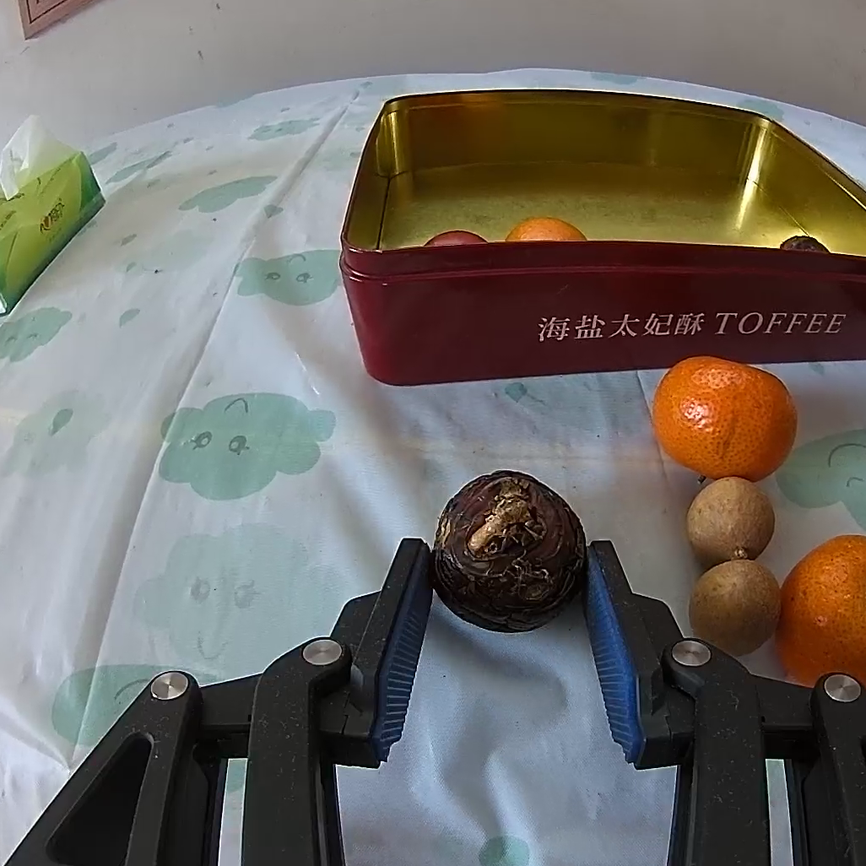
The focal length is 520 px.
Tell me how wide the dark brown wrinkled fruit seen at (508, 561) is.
Approximately 3.4 centimeters.

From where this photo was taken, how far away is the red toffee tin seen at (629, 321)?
Approximately 16.0 centimeters.

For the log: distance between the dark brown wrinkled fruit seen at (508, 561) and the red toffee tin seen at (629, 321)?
Approximately 8.9 centimeters.

